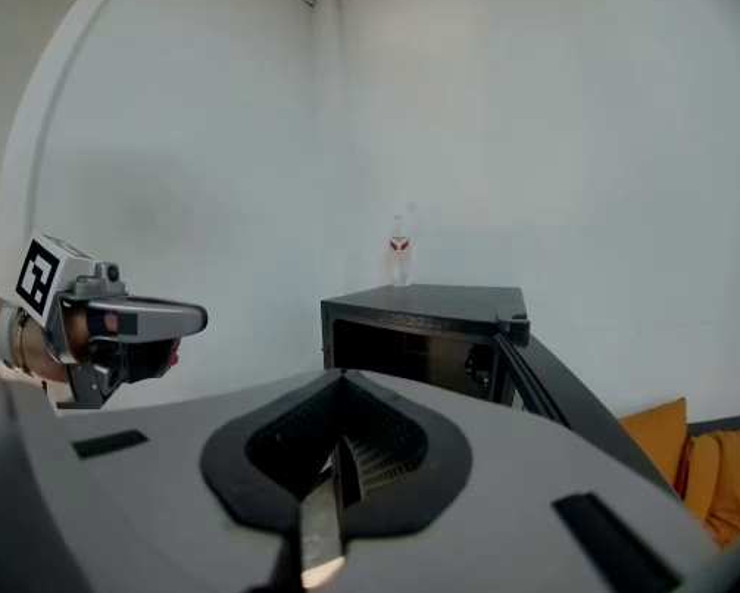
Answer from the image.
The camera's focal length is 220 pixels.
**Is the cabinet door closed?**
No, it's open.

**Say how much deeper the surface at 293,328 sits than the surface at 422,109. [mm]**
236 millimeters

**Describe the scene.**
A dark box-shaped cabinet with its door open stands near pale walls, with a clear bottle on top. A hand holding a grey gripper device reaches in from the left, and orange cushions sit at the lower right. The camera's own gripper fills the bottom of the view.

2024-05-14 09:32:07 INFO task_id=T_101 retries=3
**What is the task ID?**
The task ID is T_101.

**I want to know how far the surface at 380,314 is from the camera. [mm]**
397 millimeters

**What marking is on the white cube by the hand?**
It has a black-and-white square marker pattern.

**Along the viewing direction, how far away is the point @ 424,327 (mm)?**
350 millimeters

